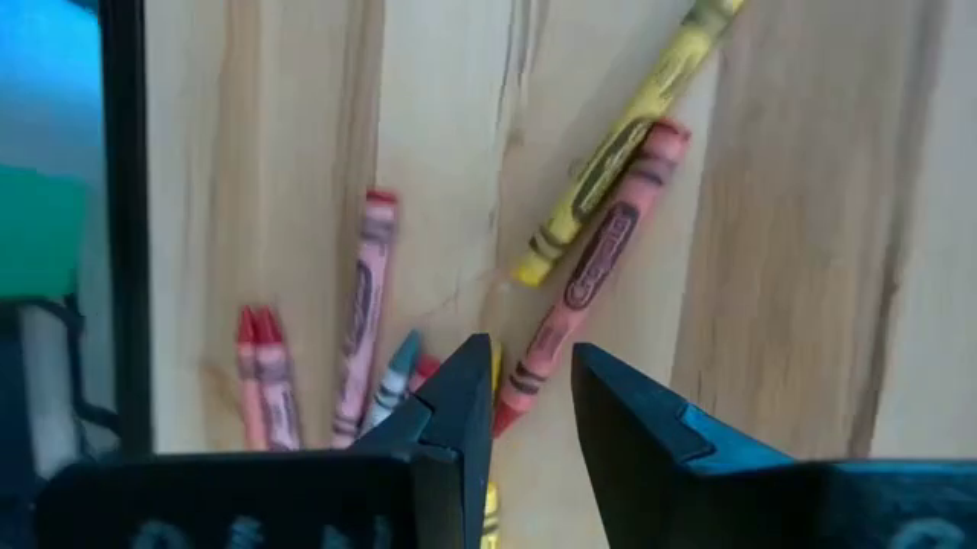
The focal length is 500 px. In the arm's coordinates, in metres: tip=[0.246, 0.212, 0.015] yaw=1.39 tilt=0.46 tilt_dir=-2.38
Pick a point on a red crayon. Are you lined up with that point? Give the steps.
Red crayon: at (525, 374)
Going straight down, the gripper lands at: (567, 339)
Gap right in the image ≈ -0.012 m
Gap up in the image ≈ -0.010 m
Image right, in the arm's axes = (cos(yaw), sin(yaw)) = (cos(1.39), sin(1.39)) = (0.180, 0.984)
Image up, in the arm's axes = (-sin(yaw), cos(yaw)) = (-0.984, 0.180)
Move = gap right · image right + gap up · image up = -0.012 · (0.180, 0.984) + (-0.010) · (-0.984, 0.180) = (0.008, -0.014) m
Goal = tip + move = (0.246, 0.212) + (0.008, -0.014) = (0.254, 0.198) m
Length of the move = √(0.008² + (-0.014)²) = 0.016 m
Lined up (within 0.02 m)? 0.016 < 0.02, so yes
